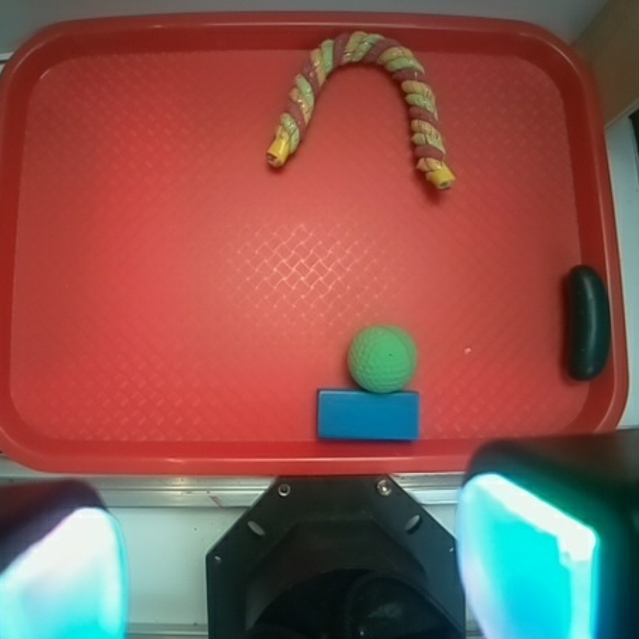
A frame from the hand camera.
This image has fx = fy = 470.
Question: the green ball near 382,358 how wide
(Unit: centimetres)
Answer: I'd say 4.2 cm.

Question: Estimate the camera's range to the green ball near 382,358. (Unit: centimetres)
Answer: The depth is 27.9 cm.

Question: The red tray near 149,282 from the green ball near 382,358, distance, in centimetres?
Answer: Around 15.6 cm, point to point.

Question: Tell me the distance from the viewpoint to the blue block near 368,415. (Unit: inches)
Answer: 11.2 in, roughly.

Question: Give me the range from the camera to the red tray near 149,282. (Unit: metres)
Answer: The camera is 0.300 m from the red tray near 149,282.

